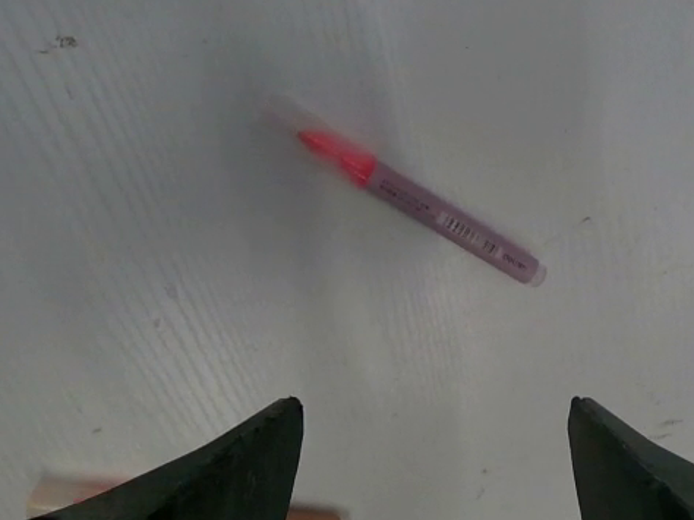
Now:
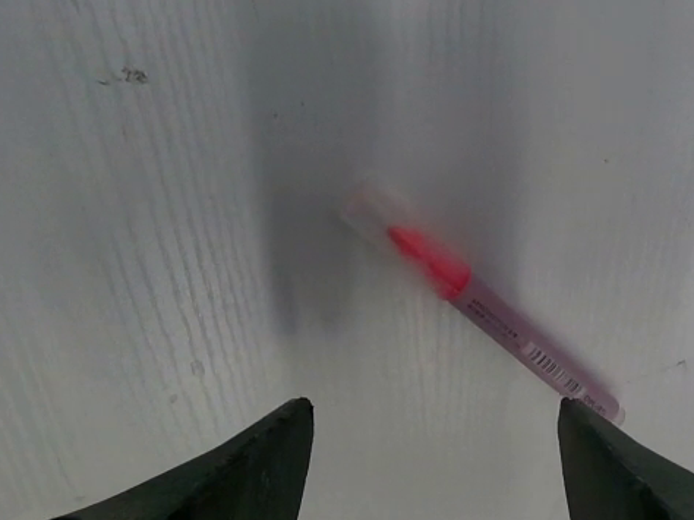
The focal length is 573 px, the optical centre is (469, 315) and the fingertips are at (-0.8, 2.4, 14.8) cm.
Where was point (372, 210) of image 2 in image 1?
[282, 119]
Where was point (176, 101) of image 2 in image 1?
[104, 57]
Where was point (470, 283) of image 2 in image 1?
[377, 168]
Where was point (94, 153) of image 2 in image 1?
[47, 112]
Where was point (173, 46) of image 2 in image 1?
[92, 9]
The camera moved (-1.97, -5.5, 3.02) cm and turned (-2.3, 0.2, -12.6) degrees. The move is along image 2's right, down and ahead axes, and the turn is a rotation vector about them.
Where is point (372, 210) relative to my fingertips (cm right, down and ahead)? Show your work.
Match in image 1: (282, 119)
Lens distortion: small
Without the rotation = (282, 119) rotated by (2.3, -0.2, 12.6) degrees = (327, 56)
Disparity in y = 56 − 210 = -154 px
Pixels from centre = 56 − 315 = -259 px
Depth = (focal length × move down − pixels from centre × move ahead) ÷ disparity = (573 × (-5.5) − (-259) × 3.02) ÷ (-154) = (-3151.5 − (-782.18)) ÷ (-154) = -2369.32 ÷ (-154) = 15.4 cm
Right of the camera = (x − centre x) × depth ÷ focal length = (372 − 469) × 15.4 ÷ 573 = -2.6 cm
Down from the camera = (y − centre y) × depth ÷ focal length = (210 − 315) × 15.4 ÷ 573 = -2.8 cm
Offset = (right, down, depth) − fingertips = (-2.6, -2.8, 15.4) − (-0.8, 2.4, 14.8) = (-1.8, -5.2, 0.6) cm
Between the fingers? no
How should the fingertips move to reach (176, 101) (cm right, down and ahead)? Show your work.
Match in image 1: (104, 57)
Lens distortion: small
Without the rotation = (104, 57) rotated by (2.3, -0.2, 12.6) degrees = (162, -48)
Disparity in y = -48 − 101 = -149 px
Pixels from centre = -48 − 315 = -363 px
Depth = (focal length × move down − pixels from centre × move ahead) ÷ disparity = (573 × (-5.5) − (-363) × 3.02) ÷ (-149) = (-3151.5 − (-1096.26)) ÷ (-149) = -2055.24 ÷ (-149) = 13.8 cm
Right of the camera ≈ -7.2 cm
Down from the camera ≈ -5.2 cm
Offset = (right, down, depth) − fingertips = (-7.2, -5.2, 13.8) − (-0.8, 2.4, 14.8) = (-6.4, -7.6, -1.0) cm
Between the fingers? no
